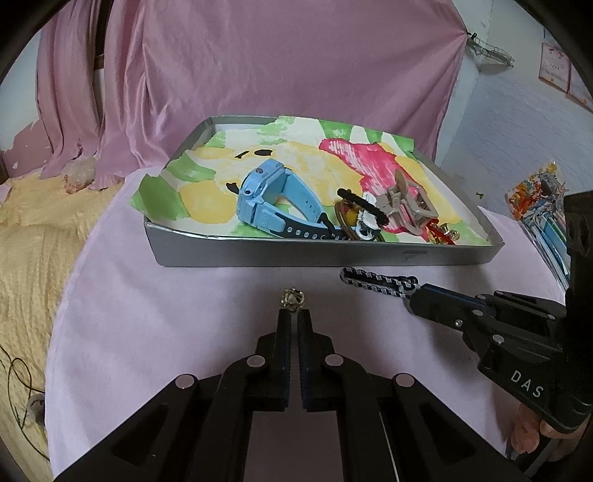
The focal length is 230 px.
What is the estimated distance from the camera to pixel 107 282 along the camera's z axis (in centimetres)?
12.1

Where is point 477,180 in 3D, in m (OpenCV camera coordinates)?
(1.013, -0.430, 0.891)

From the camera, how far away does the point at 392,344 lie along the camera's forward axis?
13.1cm

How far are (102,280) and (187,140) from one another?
6.77 inches

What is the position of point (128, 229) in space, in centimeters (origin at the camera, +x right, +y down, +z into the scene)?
(-13.9, -2.4, 15.4)

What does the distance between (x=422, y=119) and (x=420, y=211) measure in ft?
3.408

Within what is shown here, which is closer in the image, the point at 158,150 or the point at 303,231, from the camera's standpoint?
the point at 303,231

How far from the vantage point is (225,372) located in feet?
0.233

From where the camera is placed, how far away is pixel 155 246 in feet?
0.402

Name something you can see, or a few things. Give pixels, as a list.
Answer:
- blue watch (267,198)
- small gold ring (293,299)

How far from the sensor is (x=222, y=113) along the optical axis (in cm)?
70.0

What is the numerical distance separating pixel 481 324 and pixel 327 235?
0.113 m

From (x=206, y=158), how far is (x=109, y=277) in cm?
16.9

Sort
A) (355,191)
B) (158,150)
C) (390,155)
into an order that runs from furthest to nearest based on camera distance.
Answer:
(158,150) > (390,155) > (355,191)

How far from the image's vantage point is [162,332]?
0.111m

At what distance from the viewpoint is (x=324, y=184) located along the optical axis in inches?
9.21

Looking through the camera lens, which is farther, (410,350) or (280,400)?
(410,350)

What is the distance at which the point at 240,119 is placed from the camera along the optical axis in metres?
0.281
